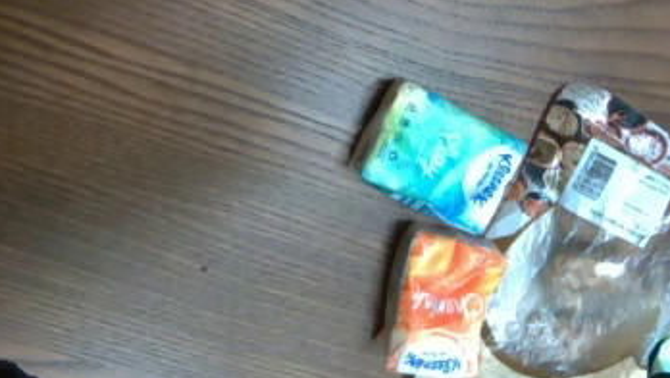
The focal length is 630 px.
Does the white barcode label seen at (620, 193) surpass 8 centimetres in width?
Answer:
nope
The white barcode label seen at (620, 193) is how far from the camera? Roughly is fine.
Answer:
32 centimetres
